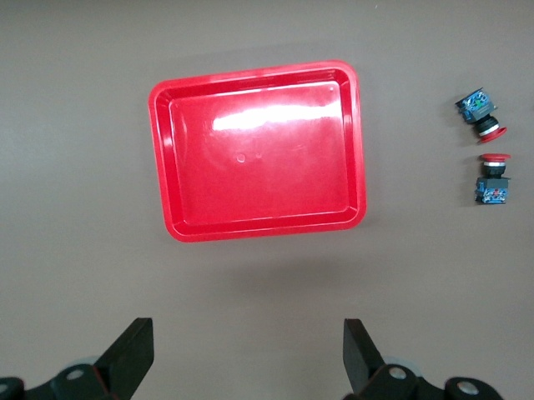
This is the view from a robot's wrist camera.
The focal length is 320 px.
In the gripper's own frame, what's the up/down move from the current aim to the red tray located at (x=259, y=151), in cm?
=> Up: 11.6 centimetres.
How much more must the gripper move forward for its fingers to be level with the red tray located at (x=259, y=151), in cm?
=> 38.7 centimetres.
